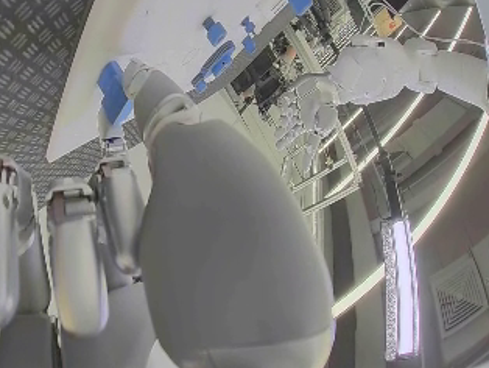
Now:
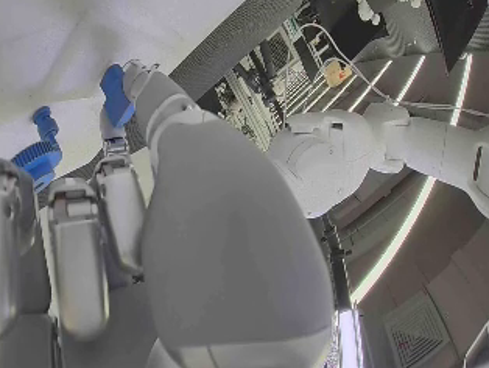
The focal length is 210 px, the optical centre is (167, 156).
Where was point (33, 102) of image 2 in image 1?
[248, 13]
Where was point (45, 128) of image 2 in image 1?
[249, 28]
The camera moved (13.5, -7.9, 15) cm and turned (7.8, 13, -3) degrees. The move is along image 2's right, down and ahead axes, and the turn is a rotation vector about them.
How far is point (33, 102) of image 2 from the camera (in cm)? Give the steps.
In image 1: (248, 13)
Lens distortion: too large to triangulate
Depth by eye ≈ 11.4 cm
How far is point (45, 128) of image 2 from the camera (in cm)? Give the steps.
In image 1: (249, 28)
Lens distortion: too large to triangulate
Depth by eye ≈ 12.7 cm
